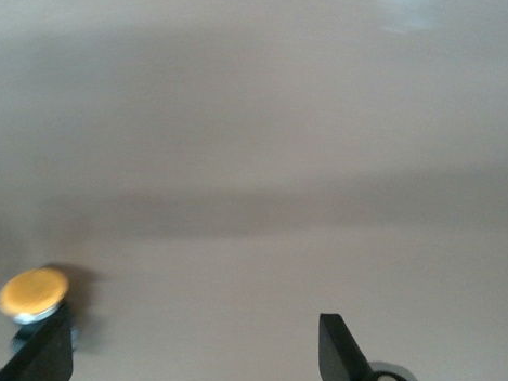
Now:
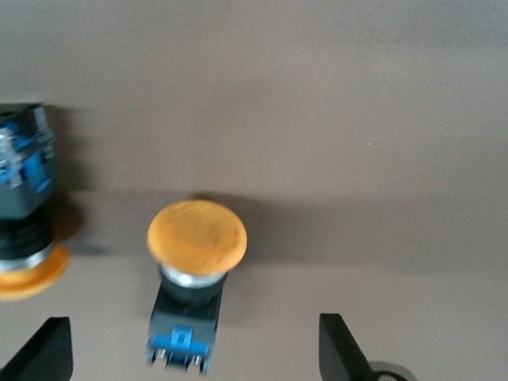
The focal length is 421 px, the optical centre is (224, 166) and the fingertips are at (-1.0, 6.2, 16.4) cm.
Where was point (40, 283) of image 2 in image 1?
out of view
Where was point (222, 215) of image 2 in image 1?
[51, 278]
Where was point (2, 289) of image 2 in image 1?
out of view
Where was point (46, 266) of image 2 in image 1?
out of view
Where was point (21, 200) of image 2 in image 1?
out of view
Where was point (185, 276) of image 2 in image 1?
[26, 316]
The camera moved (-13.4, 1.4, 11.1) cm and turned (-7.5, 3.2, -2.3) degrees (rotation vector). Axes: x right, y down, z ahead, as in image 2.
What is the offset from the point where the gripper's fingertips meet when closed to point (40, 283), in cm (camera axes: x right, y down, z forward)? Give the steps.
Same point in image 1: out of view, so can't triangulate
Depth ≈ 18.3 cm
Right of the camera = (x − centre x) × depth / focal length = (40 − 224) × 18.3 / 421 = -8.0 cm
Down from the camera = (y − centre y) × depth / focal length = (283 − 166) × 18.3 / 421 = 5.1 cm
From the fingertips = (right, down, depth) − fingertips = (-8.0, 5.1, 18.3) − (-1.0, 6.2, 16.4) = (-7.0, -1.1, 1.9) cm
Is that point where the fingertips would close? no
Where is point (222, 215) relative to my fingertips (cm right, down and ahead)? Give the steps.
Same point in image 1: (51, 278)
Lens distortion: small
Without the rotation = (51, 278) rotated by (7.5, -3.2, 2.3) degrees = (24, 215)
Parallax in x = 24 − 222 = -198 px
Pixels from centre = 24 − 224 = -200 px
Depth = (focal length × move right − pixels from centre × move ahead) / parallax = (421 × (-13.4) − (-200) × 11.1) / (-198) = (-5641.4 − (-2220)) / (-198) = -3421.4 / (-198) = 17.3 cm
Right of the camera = (x − centre x) × depth / focal length = (222 − 224) × 17.3 / 421 = -0.1 cm
Down from the camera = (y − centre y) × depth / focal length = (215 − 166) × 17.3 / 421 = 2.0 cm
From the fingertips = (right, down, depth) − fingertips = (-0.1, 2.0, 17.3) − (-1.0, 6.2, 16.4) = (0.9, -4.2, 0.9) cm
Is that point where the fingertips would close? no
